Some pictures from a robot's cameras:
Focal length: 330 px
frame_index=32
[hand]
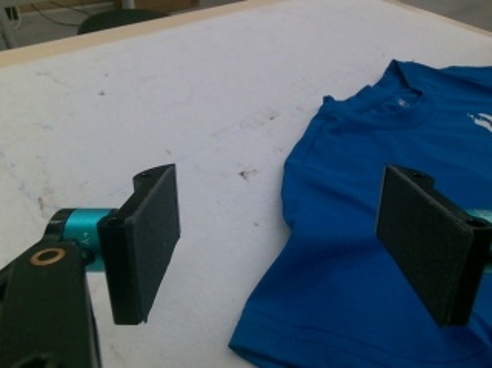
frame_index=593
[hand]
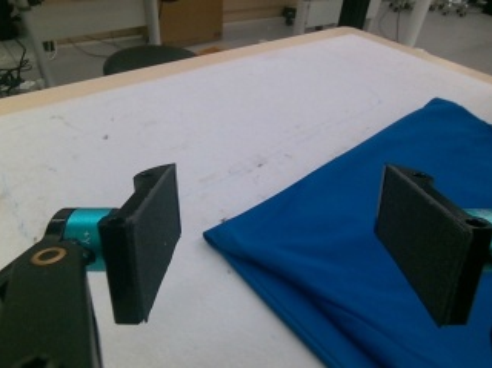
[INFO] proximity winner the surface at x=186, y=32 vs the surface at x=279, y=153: The surface at x=279, y=153.
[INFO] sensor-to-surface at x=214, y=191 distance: 0.276m.
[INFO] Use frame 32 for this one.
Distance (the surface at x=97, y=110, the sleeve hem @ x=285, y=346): 0.229m.
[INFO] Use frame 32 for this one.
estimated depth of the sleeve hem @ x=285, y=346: 0.155m.
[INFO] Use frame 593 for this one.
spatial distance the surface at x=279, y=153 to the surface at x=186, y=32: 2.210m.
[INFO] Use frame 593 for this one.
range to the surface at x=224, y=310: 0.198m.
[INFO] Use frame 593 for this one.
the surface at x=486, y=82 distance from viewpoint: 0.505m.
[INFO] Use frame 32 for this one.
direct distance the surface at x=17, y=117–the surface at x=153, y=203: 0.239m.
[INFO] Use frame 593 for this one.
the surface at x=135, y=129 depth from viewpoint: 0.335m.
